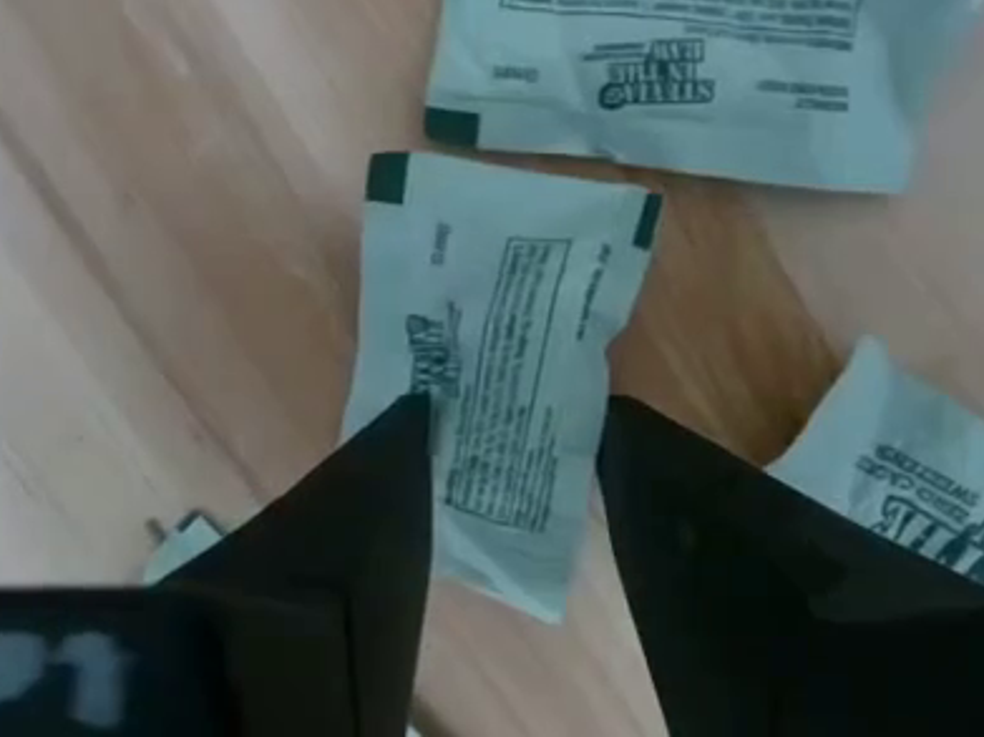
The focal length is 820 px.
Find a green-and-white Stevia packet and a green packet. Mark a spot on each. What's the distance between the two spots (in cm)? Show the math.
Green-and-white Stevia packet: at (504, 250), depth ≈ 9.7 cm
Green packet: at (705, 23), depth ≈ 9.1 cm
Offset across the image ≈ 3.4 cm
Depth offset = 9.7 - 9.1 = 0.6 cm
Total distance = sqrt(offset across the image^2 + depth offset^2) = sqrt(3.4^2 + 0.6^2) = 3.5 cm
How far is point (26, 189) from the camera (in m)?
0.105
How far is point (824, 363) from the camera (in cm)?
10.0
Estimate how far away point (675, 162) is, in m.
0.094
